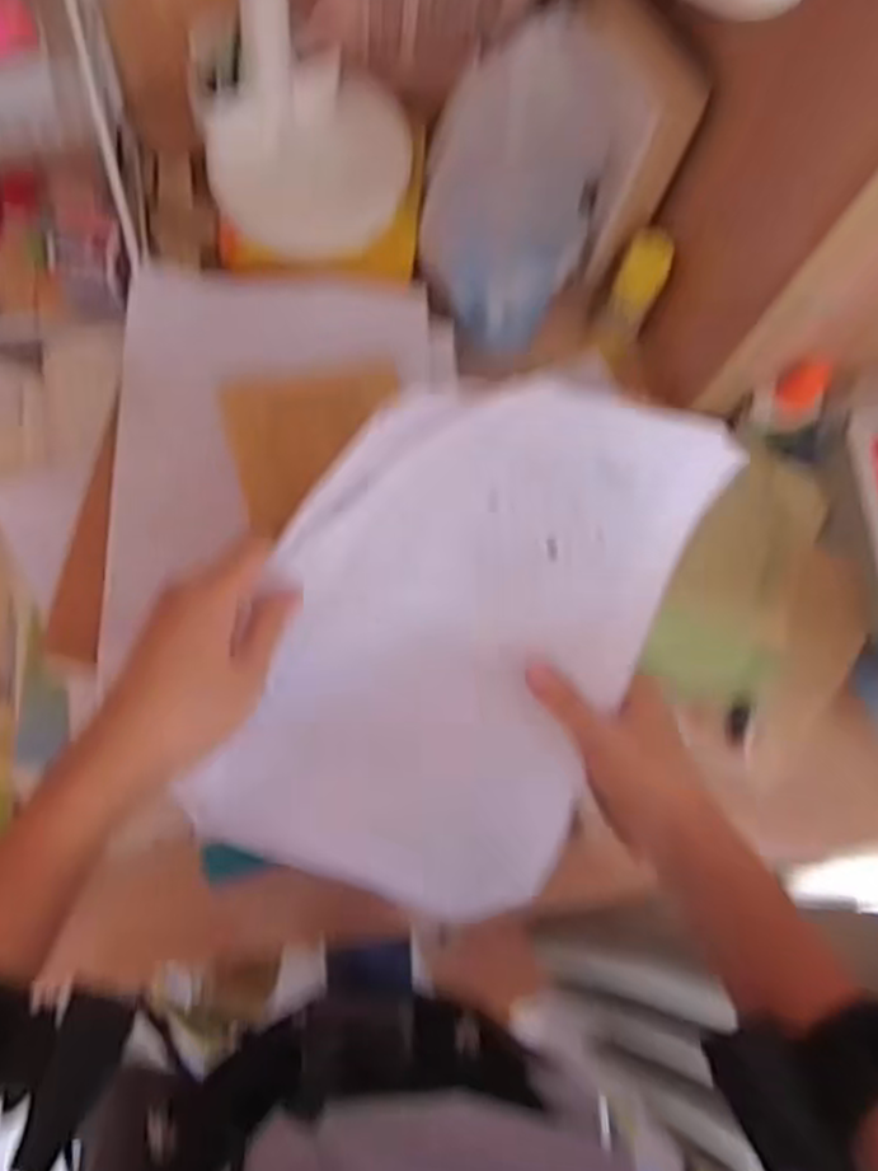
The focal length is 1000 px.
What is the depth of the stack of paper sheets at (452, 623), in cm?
47.9
